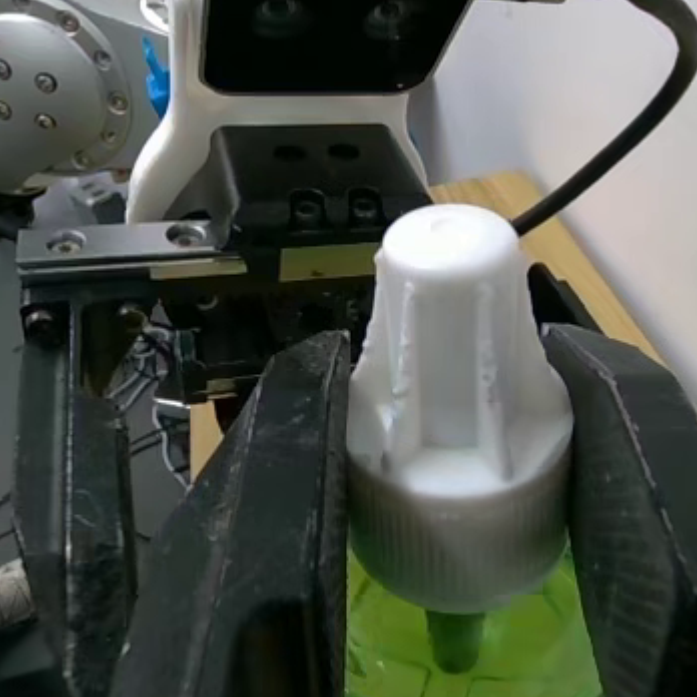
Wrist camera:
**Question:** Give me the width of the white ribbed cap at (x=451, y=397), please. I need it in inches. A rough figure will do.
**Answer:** 1 in

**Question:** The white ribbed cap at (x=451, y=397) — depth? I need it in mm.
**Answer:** 78 mm

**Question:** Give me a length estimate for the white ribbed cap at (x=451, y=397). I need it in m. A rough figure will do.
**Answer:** 0.04 m

